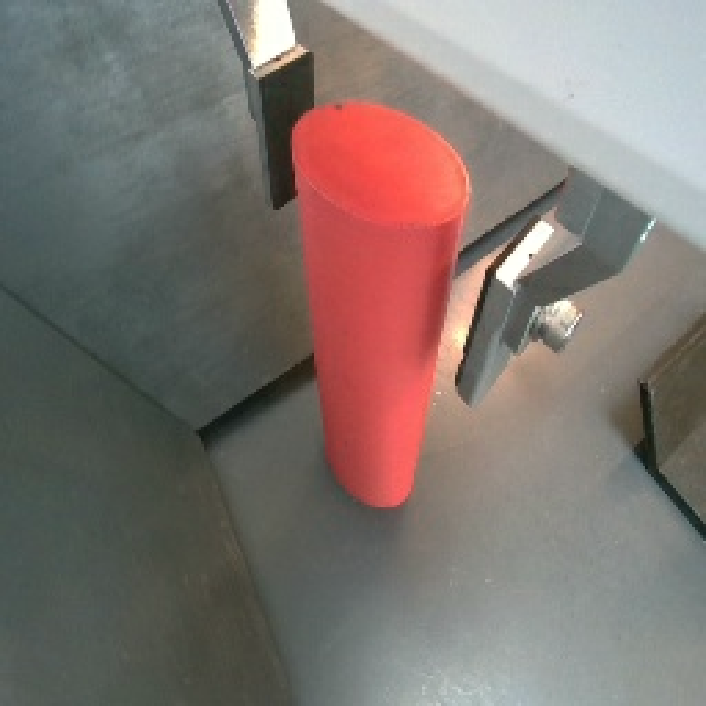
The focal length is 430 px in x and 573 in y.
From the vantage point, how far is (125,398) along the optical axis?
21.8 centimetres

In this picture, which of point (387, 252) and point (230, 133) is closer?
point (387, 252)

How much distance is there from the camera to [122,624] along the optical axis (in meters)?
0.16

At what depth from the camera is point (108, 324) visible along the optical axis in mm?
223

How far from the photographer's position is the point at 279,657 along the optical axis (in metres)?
0.20

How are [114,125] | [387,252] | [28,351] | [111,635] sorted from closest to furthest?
[387,252] → [111,635] → [28,351] → [114,125]

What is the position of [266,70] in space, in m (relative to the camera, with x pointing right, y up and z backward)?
(-0.024, 0.064, -0.129)

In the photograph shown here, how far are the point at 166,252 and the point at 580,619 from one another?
251 mm

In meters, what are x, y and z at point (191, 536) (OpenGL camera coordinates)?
(-0.071, -0.063, -0.199)

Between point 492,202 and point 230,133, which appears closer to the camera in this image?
point 230,133

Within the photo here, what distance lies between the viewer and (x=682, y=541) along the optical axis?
0.22m

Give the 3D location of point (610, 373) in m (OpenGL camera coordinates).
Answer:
(0.164, -0.008, -0.264)

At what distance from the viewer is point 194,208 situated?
0.769 ft

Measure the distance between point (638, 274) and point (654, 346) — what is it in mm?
47

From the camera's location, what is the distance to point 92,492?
0.18 metres

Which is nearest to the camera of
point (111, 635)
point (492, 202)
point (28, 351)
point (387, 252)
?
point (387, 252)

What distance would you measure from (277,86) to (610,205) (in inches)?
3.77

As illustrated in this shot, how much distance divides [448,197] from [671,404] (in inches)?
7.63

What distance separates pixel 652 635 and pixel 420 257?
19.3cm

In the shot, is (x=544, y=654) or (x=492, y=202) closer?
(x=544, y=654)

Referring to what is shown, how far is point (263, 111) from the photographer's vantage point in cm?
13.4

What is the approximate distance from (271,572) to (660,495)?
8.25 inches

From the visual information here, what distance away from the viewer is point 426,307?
0.428 ft
